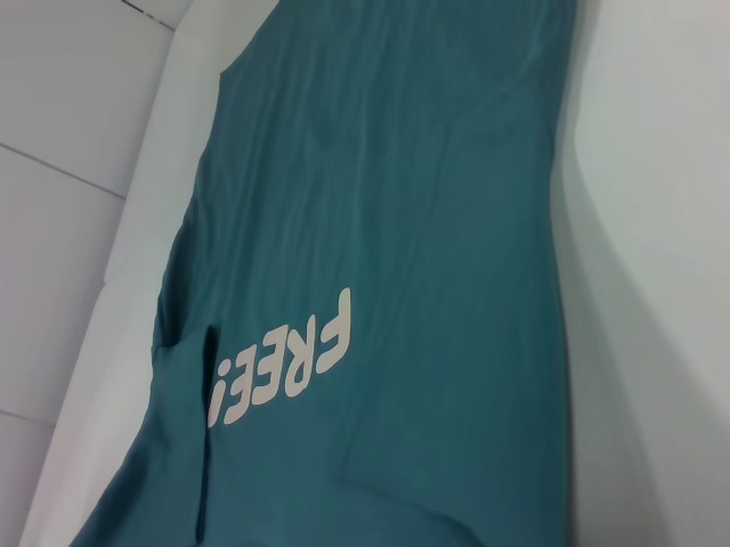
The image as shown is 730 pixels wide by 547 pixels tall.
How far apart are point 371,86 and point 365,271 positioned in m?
0.169

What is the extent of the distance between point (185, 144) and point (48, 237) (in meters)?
0.322

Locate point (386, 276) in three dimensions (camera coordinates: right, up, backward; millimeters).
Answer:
(8, 1, -370)

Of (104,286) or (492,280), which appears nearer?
(492,280)

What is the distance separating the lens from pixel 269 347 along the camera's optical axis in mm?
460

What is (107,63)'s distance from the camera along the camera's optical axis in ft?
4.187

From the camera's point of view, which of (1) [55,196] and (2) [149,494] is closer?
(2) [149,494]

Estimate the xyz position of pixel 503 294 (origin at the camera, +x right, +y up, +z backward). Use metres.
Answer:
(0.056, -0.007, -0.294)

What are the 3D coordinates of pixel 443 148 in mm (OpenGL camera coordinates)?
(39, 70, -375)

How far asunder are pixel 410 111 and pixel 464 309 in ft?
0.547

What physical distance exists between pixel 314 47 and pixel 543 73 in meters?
0.341

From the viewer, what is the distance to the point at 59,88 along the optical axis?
1198mm

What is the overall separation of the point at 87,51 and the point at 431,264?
3.724ft

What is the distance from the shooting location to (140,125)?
128.3 cm

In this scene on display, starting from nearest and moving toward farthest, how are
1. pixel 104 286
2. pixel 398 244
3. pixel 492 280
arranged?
pixel 492 280
pixel 398 244
pixel 104 286

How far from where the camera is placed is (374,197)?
416mm

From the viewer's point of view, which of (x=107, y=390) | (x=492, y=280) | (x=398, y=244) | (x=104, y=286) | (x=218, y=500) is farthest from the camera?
(x=104, y=286)

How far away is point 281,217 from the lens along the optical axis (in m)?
0.526

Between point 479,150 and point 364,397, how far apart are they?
13.6 cm

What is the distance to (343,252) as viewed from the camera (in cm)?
42.0

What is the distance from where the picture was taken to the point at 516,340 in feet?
0.921

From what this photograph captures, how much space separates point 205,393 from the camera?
1.660 feet

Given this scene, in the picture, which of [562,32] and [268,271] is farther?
[268,271]
